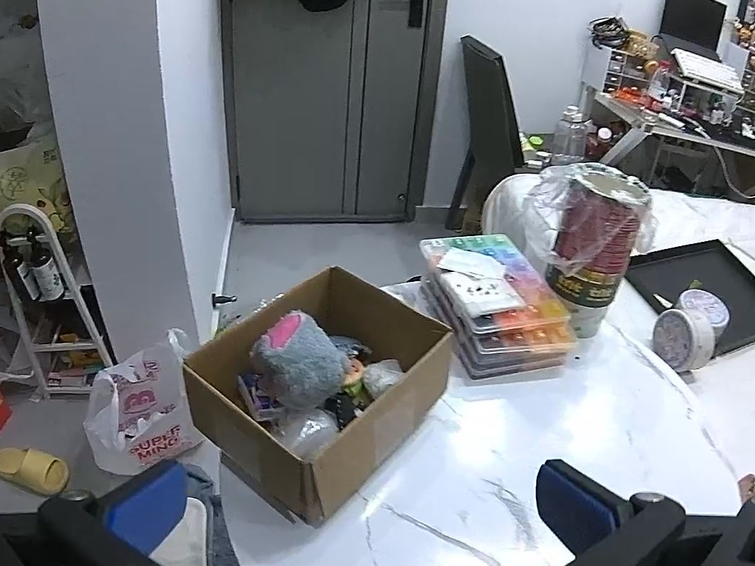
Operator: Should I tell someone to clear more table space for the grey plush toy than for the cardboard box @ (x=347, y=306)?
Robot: no
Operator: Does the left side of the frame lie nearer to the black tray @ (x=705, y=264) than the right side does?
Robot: no
